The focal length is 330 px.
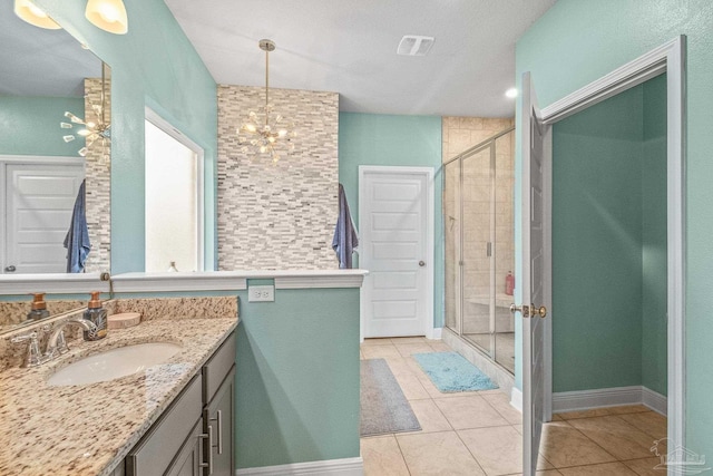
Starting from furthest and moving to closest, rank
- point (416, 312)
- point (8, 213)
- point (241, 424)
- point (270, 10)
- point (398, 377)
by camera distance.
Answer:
point (416, 312), point (398, 377), point (270, 10), point (241, 424), point (8, 213)

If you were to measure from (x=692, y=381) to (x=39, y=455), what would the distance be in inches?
83.6

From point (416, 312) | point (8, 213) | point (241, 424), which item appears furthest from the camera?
point (416, 312)

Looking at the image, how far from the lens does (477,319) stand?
3482 mm

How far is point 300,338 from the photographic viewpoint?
168cm

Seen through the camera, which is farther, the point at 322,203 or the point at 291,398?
the point at 322,203

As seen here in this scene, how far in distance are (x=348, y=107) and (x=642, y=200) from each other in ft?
9.70

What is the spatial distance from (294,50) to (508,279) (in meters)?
2.83

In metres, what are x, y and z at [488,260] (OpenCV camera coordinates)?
(1.34, 0.23, 3.34)

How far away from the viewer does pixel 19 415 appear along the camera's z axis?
75cm

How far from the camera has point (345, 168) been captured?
13.3 ft

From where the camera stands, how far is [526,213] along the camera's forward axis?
158cm

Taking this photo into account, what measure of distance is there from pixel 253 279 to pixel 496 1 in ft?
7.47

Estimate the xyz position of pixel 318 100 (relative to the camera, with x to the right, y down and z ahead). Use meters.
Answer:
(-0.41, -1.47, 3.52)

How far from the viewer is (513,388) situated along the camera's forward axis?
261cm

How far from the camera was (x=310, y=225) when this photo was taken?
11.6 feet

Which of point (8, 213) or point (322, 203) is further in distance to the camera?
point (322, 203)

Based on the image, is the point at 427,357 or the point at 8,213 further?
the point at 427,357

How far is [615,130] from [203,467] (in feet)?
10.6

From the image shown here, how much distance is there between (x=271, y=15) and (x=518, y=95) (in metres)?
1.82

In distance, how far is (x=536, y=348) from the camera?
1.90 m

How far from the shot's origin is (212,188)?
324 cm

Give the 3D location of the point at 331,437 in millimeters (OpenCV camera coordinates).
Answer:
(-130, 1034, 1708)
